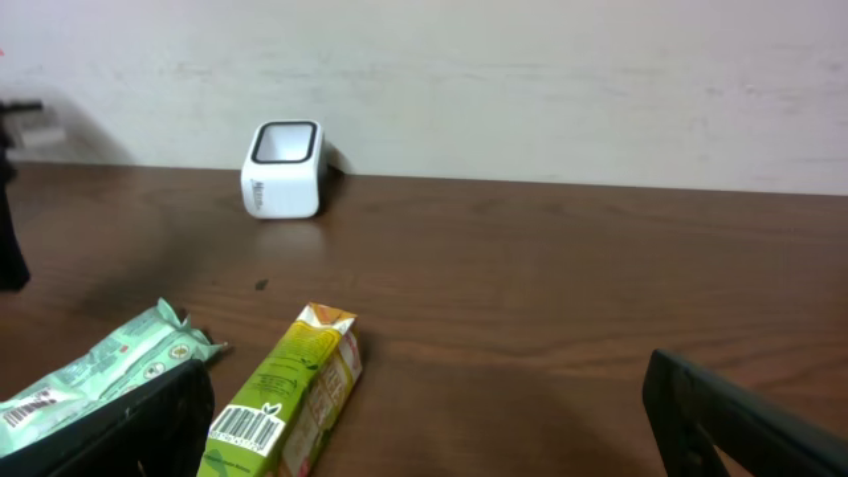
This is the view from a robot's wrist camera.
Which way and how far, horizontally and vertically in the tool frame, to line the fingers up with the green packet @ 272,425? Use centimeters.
left: 7.3 and down: 10.0

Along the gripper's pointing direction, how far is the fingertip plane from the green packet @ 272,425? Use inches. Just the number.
3.1

